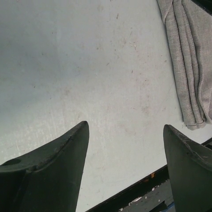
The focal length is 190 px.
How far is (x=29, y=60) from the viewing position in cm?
16.8

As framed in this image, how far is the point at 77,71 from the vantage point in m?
0.192

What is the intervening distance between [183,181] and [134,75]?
0.159 meters

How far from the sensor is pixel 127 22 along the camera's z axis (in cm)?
21.2

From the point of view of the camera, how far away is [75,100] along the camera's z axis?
197 millimetres

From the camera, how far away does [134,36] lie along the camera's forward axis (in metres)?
0.220

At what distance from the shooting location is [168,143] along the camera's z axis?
12.5 centimetres

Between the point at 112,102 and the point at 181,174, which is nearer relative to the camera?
the point at 181,174

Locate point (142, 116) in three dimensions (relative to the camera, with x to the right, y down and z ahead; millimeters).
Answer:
(49, 15, 252)

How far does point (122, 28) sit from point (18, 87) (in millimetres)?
123

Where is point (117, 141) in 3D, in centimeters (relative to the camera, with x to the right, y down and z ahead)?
(1.5, 4.5, 23.7)

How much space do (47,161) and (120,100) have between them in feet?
0.511

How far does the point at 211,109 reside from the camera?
310 millimetres

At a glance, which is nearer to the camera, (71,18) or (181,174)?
(181,174)

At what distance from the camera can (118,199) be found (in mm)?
261

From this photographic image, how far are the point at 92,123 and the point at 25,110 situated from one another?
7.0 centimetres

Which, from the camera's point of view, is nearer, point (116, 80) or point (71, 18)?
point (71, 18)
